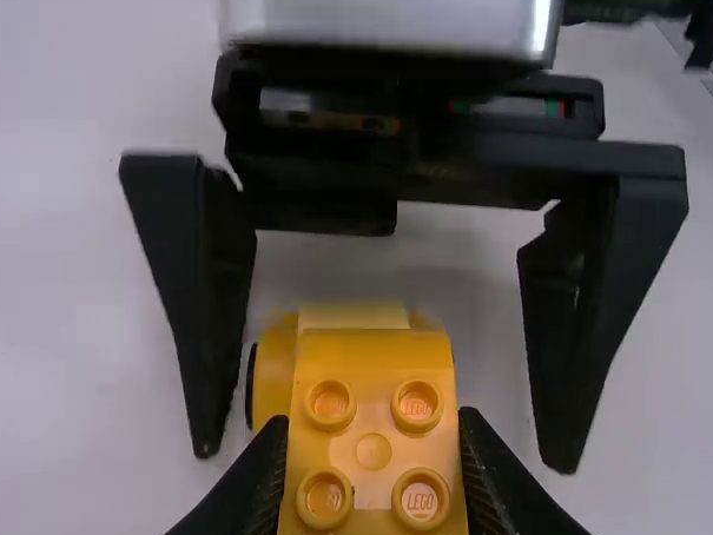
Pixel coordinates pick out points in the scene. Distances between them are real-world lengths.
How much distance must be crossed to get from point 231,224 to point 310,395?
6.8 centimetres

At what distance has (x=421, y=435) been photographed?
0.085m

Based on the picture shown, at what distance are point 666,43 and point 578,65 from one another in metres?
0.092

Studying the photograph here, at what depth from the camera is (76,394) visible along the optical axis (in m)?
0.151

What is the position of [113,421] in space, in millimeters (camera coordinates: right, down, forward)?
(-77, 49, 147)

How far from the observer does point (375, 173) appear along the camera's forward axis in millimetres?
131

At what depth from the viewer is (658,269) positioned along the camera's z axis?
11.0 centimetres

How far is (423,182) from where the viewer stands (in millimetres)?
126

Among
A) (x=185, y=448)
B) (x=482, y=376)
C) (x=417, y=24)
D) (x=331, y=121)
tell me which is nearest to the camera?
(x=417, y=24)

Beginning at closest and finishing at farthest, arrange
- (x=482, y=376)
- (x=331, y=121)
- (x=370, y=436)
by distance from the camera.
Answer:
(x=370, y=436)
(x=331, y=121)
(x=482, y=376)

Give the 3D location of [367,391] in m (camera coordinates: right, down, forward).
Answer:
(0.002, 0.024, 0.089)

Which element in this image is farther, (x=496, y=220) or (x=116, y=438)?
(x=496, y=220)

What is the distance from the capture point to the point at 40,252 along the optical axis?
181 mm

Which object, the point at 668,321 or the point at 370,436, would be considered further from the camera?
the point at 668,321

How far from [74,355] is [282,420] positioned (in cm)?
10.9

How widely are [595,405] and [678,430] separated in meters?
0.074

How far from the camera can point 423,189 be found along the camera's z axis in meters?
0.133

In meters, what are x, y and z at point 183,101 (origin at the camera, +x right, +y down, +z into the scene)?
(-0.090, -0.086, 0.242)

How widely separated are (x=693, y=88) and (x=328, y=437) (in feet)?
1.134

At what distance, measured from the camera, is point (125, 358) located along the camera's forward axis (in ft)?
0.523

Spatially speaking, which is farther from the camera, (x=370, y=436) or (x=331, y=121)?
(x=331, y=121)

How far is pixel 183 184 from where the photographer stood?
4.37 inches
